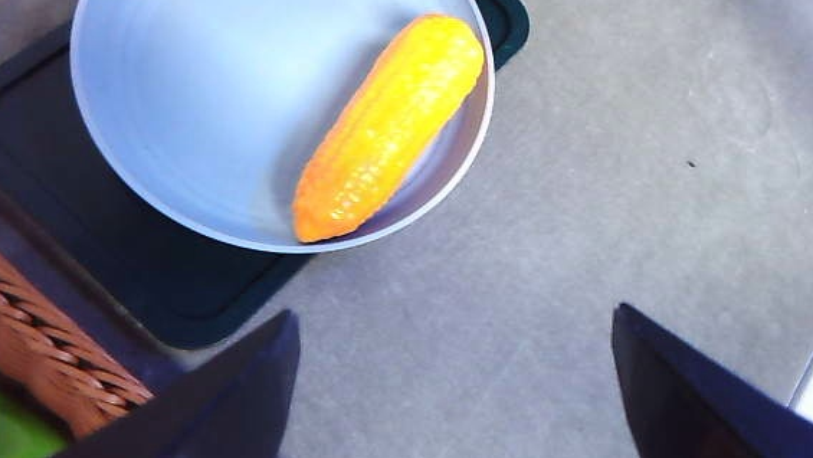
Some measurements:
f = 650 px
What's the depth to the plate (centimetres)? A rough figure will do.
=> 35
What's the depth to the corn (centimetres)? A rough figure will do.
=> 31
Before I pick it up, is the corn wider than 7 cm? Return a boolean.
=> false
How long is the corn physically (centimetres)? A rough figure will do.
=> 14
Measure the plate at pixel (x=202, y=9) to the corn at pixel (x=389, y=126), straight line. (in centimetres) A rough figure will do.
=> 13
